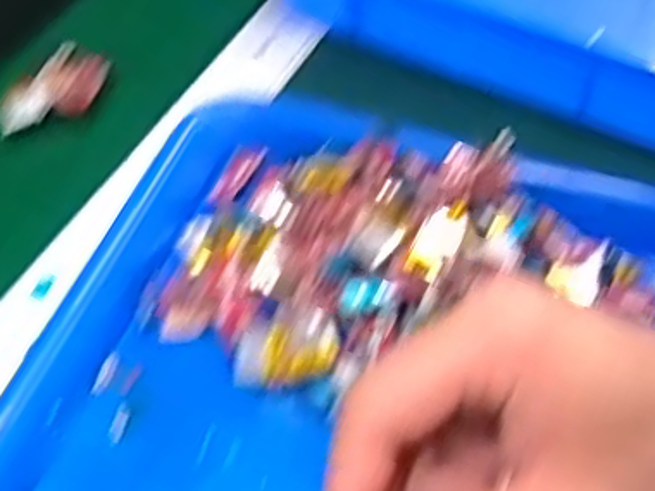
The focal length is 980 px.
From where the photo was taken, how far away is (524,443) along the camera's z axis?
9.62 inches

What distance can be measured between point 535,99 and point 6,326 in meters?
0.259

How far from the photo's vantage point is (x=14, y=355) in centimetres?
41.3

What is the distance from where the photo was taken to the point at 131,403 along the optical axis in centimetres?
39.5

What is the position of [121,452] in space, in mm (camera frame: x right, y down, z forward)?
(-75, 76, 385)

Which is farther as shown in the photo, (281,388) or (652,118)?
(652,118)

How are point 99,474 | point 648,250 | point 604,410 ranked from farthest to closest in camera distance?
point 648,250 > point 99,474 > point 604,410

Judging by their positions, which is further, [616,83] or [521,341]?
[616,83]

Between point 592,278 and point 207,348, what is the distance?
159 millimetres

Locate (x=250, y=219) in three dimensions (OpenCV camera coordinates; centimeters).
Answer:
(-3.2, -1.2, 42.8)

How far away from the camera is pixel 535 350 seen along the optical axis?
9.52 inches

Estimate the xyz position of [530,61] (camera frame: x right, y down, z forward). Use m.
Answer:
(0.094, -0.085, 0.445)

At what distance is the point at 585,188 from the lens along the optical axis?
419 mm

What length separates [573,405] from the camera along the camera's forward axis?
241 mm

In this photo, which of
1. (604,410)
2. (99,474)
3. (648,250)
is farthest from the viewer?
(648,250)

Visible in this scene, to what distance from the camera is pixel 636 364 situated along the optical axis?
24.8 cm

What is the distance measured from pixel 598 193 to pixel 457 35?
107 mm

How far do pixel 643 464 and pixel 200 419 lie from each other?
0.196 metres

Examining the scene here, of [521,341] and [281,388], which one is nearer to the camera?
[521,341]

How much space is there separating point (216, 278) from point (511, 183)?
0.131 meters

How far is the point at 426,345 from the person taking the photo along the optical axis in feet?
0.808

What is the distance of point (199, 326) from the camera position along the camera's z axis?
0.412m

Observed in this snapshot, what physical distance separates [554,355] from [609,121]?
0.243 meters
